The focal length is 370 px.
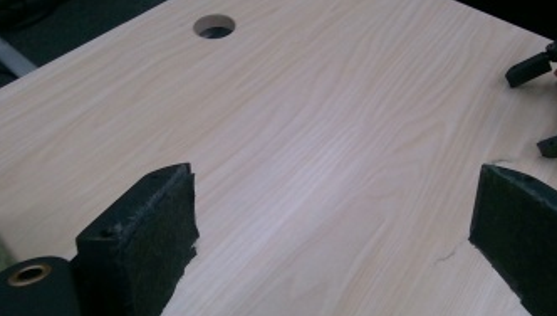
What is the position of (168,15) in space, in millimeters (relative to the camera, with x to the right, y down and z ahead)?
(-133, -173, 453)

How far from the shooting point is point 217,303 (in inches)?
9.94

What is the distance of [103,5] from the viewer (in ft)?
5.248

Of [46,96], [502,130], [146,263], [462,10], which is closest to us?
[146,263]

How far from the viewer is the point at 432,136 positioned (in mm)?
337

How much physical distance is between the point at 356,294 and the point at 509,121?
239 mm

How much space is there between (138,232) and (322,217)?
231 mm

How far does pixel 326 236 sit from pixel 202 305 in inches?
4.01

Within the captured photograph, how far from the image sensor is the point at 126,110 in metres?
0.362

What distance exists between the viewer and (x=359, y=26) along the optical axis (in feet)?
1.447

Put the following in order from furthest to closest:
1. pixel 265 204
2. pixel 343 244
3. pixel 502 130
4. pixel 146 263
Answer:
pixel 502 130 → pixel 265 204 → pixel 343 244 → pixel 146 263

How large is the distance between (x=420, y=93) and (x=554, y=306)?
33.4 centimetres

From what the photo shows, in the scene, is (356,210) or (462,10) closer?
(356,210)

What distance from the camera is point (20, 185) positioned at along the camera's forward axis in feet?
1.027

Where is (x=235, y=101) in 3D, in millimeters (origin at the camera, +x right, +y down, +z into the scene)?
(-42, -56, 366)

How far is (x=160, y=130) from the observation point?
34.6 centimetres

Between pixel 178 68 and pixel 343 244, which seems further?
pixel 178 68

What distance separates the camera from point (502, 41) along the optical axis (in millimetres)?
422

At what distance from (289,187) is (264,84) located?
12.8cm

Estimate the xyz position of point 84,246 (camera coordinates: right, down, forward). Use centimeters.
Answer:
(-3.3, 1.5, 6.4)

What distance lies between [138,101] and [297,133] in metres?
0.162

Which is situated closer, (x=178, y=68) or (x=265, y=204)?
(x=265, y=204)

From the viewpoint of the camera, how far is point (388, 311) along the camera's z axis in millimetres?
247
